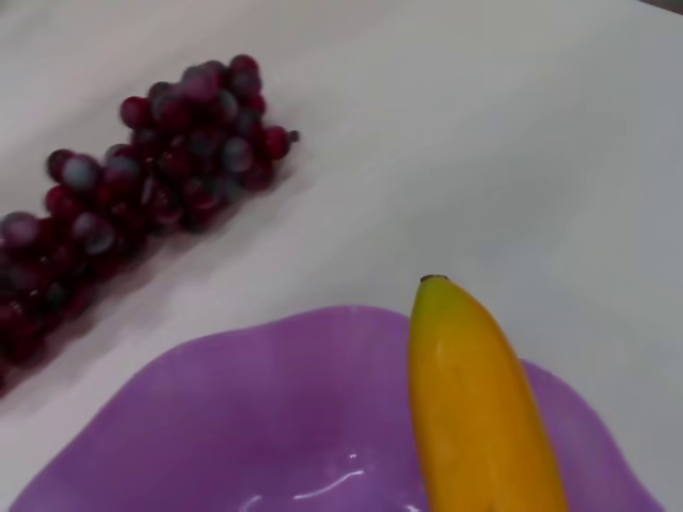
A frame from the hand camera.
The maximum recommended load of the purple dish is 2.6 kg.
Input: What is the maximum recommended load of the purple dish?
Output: 2.6 kg
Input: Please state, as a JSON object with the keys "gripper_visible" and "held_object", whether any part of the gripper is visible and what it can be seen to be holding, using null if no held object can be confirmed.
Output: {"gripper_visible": false, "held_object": null}
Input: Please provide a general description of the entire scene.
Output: A purple dish with a wavy rim rests on a pale surface, with a yellow banana extending over its edge. A bunch of dark red grapes lies on the surface beyond the dish.
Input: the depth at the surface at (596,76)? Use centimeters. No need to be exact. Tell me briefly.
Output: It's roughly 36 centimetres from the lens.
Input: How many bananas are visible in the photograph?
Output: One banana
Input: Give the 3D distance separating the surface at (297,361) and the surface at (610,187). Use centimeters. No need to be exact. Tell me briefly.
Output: Around 18 centimetres.
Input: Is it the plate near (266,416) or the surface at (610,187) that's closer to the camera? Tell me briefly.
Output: Going with the plate near (266,416).
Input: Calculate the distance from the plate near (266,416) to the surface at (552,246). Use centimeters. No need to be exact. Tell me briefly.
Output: Close to 15 centimetres.
